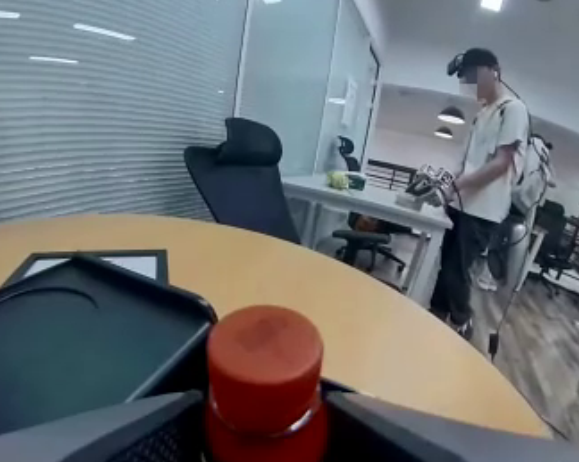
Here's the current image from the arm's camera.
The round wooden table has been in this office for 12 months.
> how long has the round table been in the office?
It's been there for 12 months.
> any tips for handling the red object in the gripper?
Keep it upright and grip it firmly around the body without crushing it.
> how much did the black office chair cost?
Can't tell from the photo.
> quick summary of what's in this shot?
A gripper holds a red capped object over a round wooden table with a dark tray on it, while a person wearing a headset stands at a white desk in an office.
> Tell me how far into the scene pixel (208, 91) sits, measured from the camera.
approximately 39.3 inches
